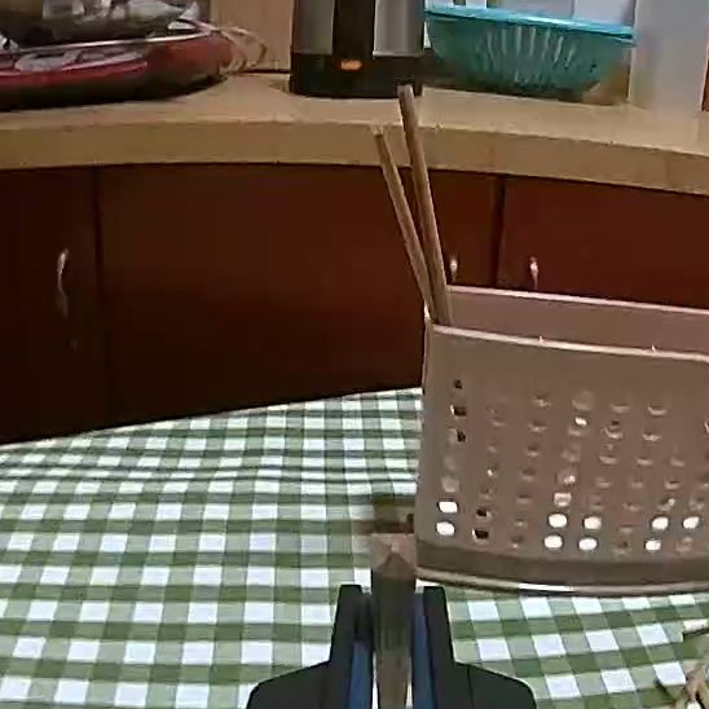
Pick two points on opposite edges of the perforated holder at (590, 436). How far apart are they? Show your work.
Actual size ≈ 15.6 cm
Opposite edges: (582, 592), (603, 300)
Size in the image = sqrt((603 - 582)^2 + (592 - 300)^2) = 293 px
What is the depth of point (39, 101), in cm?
71.2
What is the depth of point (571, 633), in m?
0.39
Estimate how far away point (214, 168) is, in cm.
66.0
